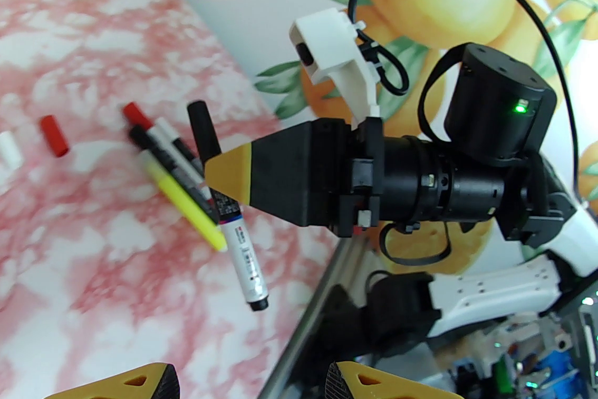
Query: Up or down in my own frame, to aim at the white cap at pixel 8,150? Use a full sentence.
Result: To line up on the white cap at pixel 8,150, the camera view shows the gripper should go up.
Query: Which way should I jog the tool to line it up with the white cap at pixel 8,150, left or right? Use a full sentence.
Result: Relative to the gripper, the white cap at pixel 8,150 is on the left.
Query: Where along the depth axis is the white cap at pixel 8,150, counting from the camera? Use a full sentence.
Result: The depth of the white cap at pixel 8,150 is 231 mm.
